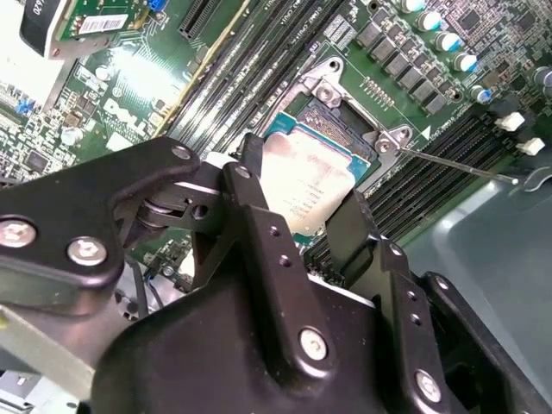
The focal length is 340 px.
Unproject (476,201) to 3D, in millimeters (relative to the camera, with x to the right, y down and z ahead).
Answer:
(126, -2, 213)

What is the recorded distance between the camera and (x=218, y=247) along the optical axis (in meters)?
0.100

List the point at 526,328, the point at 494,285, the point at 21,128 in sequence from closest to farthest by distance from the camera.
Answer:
the point at 526,328, the point at 494,285, the point at 21,128

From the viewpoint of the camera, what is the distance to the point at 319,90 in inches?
7.05

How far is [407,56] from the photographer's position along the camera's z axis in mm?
174

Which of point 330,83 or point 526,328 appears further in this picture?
point 330,83

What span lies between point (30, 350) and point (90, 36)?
0.407ft

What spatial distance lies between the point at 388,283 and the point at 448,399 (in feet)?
0.117

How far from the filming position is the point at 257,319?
0.071 m

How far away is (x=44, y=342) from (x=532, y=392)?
112 millimetres

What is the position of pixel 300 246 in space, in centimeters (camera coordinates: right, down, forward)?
(1.3, 2.1, 17.2)

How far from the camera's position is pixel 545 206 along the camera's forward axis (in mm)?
175

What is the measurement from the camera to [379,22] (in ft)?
0.550

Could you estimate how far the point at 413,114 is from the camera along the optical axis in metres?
0.190

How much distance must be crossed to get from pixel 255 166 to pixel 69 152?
14.8cm

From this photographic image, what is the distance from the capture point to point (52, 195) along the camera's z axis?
2.75 inches

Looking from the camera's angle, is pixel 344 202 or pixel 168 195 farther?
pixel 344 202

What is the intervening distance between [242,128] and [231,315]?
0.143m

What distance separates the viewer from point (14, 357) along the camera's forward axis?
2.48 inches

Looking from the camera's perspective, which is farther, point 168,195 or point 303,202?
point 303,202

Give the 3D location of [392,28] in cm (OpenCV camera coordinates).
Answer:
(5.8, -8.7, 16.9)

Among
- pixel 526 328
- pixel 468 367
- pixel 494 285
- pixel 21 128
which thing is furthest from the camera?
pixel 21 128

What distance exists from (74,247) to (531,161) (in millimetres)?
227
